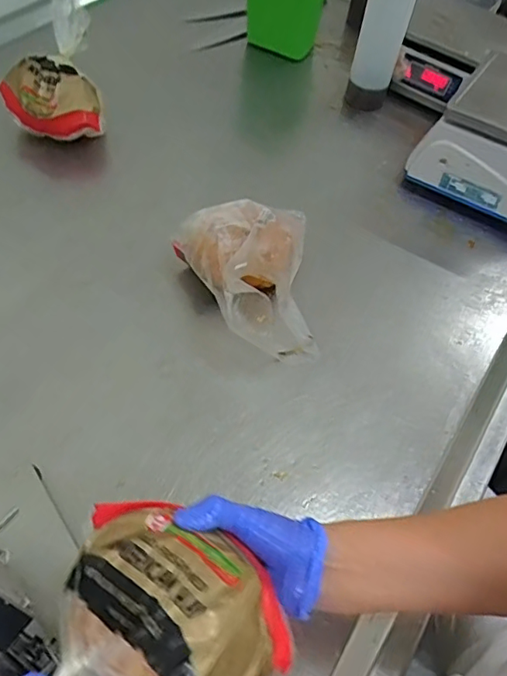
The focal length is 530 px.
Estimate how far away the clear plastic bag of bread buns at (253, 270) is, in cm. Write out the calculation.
Opposite edges: (252, 200), (253, 345)
Physical size ≈ 18.7 cm
Apparent size = √((253 − 252)² + (345 − 200)²) = 145 px
Distance = focal length × physical size ÷ apparent size = 530 × 18.7 ÷ 145 = 68.4 cm
